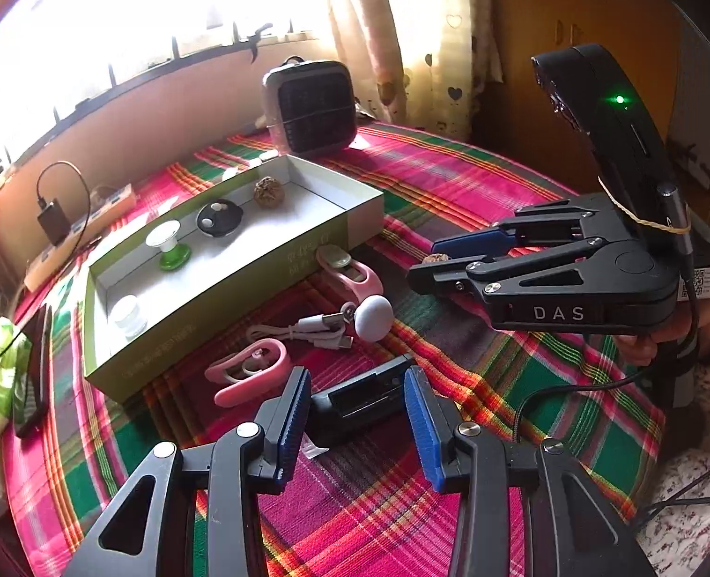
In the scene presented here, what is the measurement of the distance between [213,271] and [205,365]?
0.281 feet

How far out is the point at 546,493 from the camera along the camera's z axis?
0.046m

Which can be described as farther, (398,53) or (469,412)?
(398,53)

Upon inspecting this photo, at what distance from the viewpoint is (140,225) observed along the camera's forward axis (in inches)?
11.18

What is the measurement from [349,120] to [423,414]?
360 millimetres

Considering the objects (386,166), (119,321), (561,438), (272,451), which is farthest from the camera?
(386,166)

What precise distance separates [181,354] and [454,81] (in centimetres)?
98.3

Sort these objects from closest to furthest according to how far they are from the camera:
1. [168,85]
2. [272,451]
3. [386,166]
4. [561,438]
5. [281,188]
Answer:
1. [272,451]
2. [561,438]
3. [281,188]
4. [386,166]
5. [168,85]

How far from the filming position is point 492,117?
815 mm

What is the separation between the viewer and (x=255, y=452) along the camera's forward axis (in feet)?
0.227

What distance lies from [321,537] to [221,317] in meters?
0.134

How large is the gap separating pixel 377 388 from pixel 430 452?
5.2 centimetres

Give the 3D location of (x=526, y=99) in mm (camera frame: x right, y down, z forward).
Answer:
(573, -647, 689)

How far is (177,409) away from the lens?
13.6 centimetres

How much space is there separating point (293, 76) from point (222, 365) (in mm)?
316

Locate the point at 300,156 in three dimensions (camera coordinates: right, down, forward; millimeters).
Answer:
(-68, -168, 335)

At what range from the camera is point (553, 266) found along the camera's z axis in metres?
0.103

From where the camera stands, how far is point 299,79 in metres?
0.271

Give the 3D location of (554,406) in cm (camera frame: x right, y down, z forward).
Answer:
(11.1, 6.4, 12.3)

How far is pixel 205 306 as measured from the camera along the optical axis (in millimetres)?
151

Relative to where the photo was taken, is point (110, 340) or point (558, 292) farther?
point (110, 340)

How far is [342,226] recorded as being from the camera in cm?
19.4

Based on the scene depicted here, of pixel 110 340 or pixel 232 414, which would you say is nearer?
pixel 232 414
